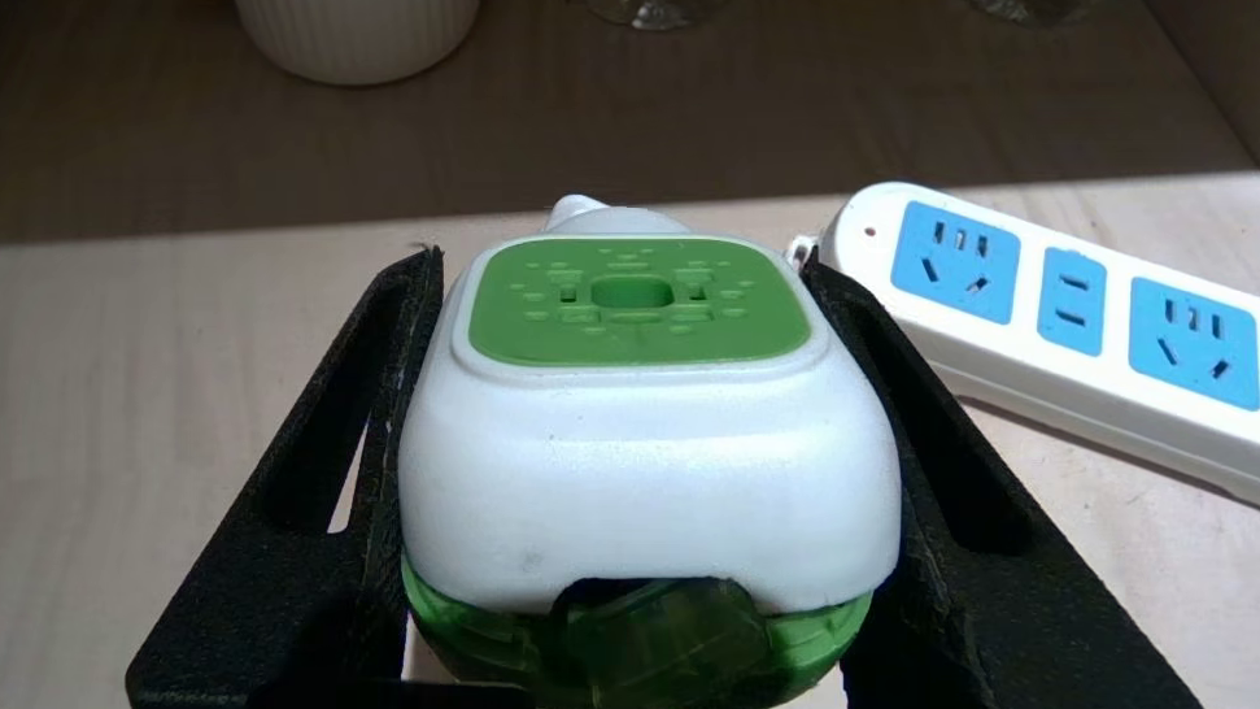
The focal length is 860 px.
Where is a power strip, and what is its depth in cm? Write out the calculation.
Position in the image: (1128, 340)
Endpoints: (1066, 433), (1129, 255)
Size in pixels = √((1129 - 1066)² + (433 - 255)²) = 189 px
True size ≈ 5.4 cm
Distance = focal length · true size / size in pixels = 860 · 5.4 / 189 = 24.6 cm
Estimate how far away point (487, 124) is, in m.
0.300
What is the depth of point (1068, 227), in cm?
28.7
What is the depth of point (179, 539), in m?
0.220
